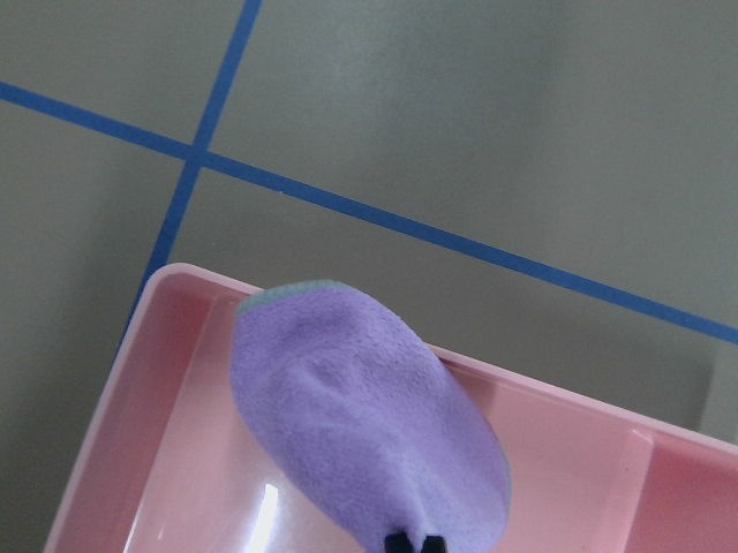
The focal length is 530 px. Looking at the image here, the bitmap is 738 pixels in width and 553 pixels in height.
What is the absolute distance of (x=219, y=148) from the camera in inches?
13.20

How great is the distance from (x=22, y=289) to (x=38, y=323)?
0.073ft

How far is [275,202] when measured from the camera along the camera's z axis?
0.34 meters

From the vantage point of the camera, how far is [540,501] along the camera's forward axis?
13.47 inches

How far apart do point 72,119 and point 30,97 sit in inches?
1.10

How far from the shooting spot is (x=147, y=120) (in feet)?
1.09

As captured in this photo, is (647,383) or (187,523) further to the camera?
(647,383)

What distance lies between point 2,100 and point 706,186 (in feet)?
1.51

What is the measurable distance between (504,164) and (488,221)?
40mm

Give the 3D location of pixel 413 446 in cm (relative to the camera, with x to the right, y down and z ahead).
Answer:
(1.7, 6.7, 20.7)

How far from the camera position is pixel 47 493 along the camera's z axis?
31.6 centimetres

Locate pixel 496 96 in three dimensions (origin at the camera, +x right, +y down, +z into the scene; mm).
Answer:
(84, -119, 355)

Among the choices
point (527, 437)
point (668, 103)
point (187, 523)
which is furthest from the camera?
point (668, 103)

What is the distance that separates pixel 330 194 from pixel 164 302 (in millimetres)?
136

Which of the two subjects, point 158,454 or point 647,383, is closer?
point 158,454

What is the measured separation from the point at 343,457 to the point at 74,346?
0.697ft

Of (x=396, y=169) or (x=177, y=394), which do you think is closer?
(x=177, y=394)

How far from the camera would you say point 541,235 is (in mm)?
354

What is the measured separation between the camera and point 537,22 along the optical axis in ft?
1.18

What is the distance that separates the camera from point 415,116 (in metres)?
0.35

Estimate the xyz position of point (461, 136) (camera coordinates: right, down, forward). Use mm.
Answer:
(60, -91, 351)

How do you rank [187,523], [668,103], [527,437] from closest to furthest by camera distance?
[187,523], [527,437], [668,103]

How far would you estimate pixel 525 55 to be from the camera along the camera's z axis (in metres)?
0.36
